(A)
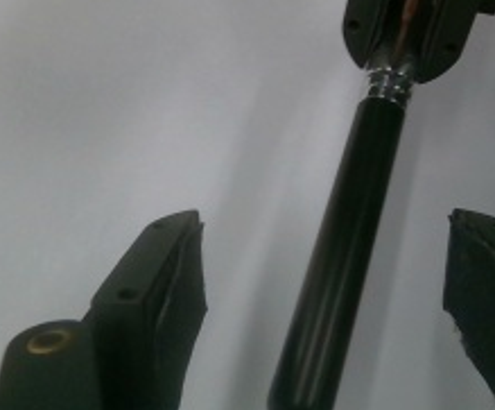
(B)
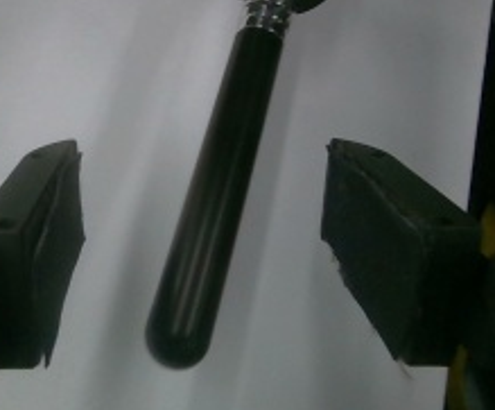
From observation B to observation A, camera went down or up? up
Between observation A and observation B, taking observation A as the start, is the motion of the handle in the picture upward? yes
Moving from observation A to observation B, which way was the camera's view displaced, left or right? right
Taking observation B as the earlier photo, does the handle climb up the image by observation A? no
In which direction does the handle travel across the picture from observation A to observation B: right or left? left
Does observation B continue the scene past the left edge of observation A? no
